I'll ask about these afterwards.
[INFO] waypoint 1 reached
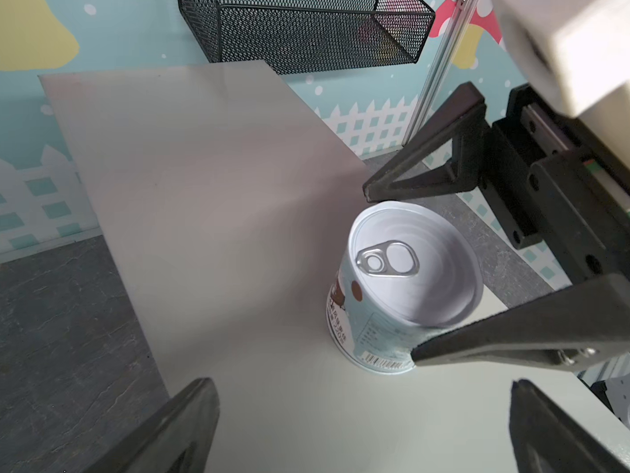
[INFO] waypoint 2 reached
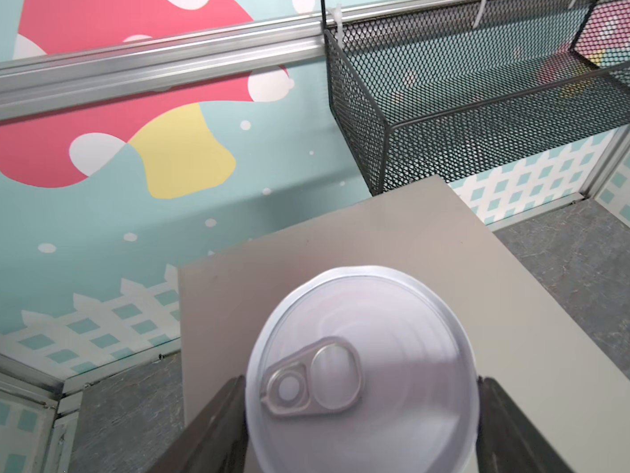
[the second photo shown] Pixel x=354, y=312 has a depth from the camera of 9.9 centimeters.
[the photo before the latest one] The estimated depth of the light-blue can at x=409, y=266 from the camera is 14.8 centimeters.
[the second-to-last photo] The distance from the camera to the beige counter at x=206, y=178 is 24.8 centimeters.
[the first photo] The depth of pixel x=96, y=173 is 23.5 centimeters.
